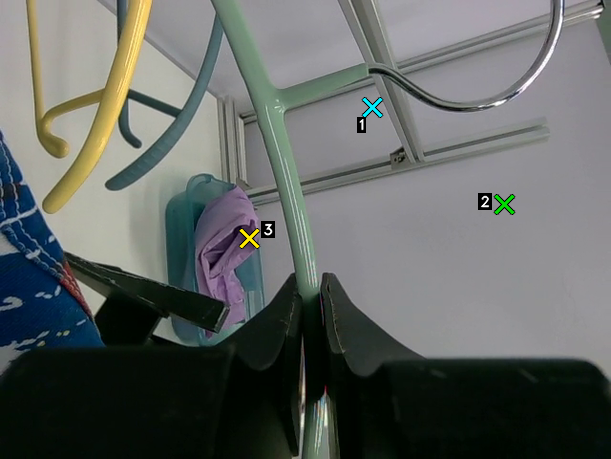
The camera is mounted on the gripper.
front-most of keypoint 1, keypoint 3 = keypoint 3
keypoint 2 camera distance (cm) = 85.2
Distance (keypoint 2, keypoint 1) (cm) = 42.6
